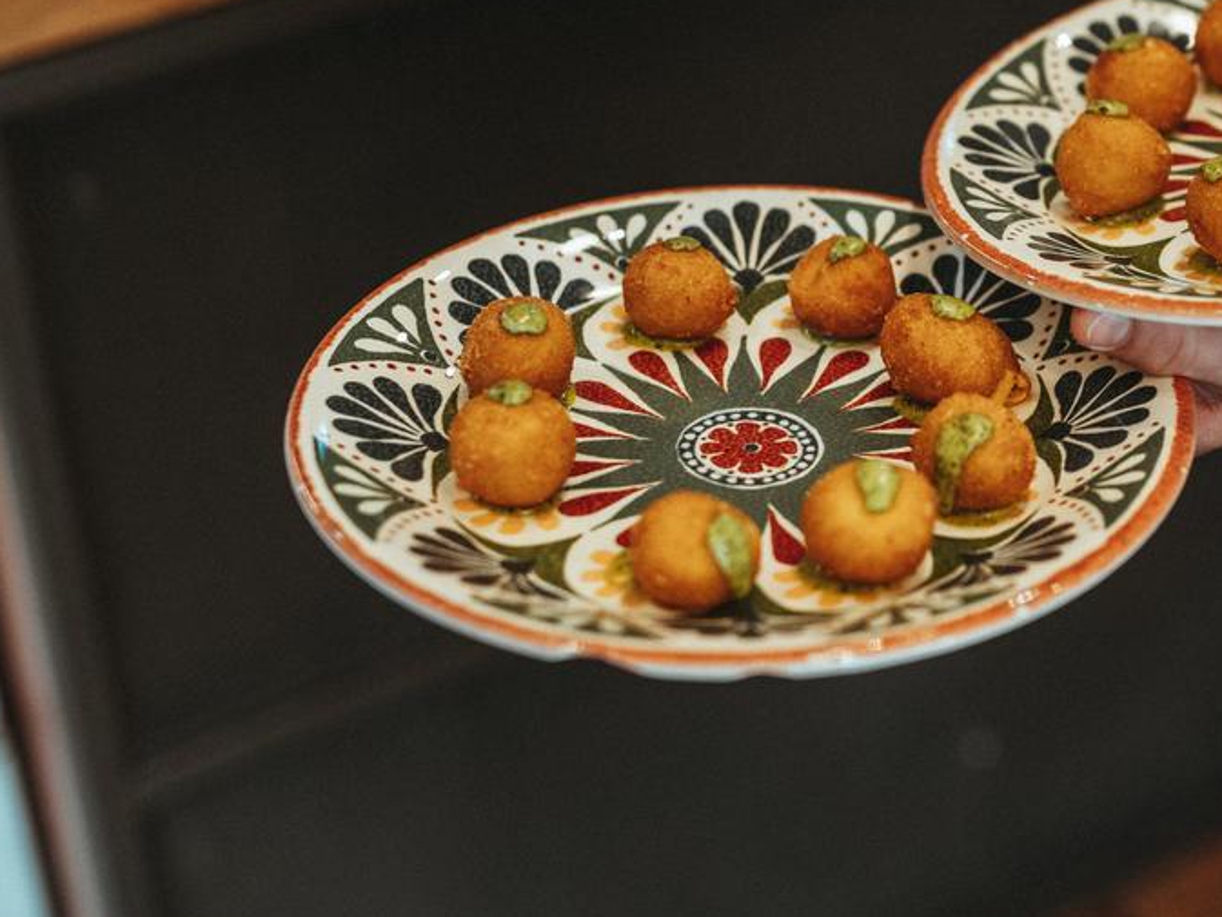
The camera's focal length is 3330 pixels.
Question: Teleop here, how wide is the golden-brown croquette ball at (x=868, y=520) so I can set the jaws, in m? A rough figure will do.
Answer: 0.04 m

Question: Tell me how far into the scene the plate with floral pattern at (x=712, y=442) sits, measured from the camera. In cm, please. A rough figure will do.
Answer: 103 cm

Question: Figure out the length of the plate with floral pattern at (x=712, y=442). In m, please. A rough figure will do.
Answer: 0.28 m

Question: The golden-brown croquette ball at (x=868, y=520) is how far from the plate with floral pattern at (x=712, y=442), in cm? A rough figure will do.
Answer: 10 cm

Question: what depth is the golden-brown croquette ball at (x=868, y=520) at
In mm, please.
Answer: 954 mm

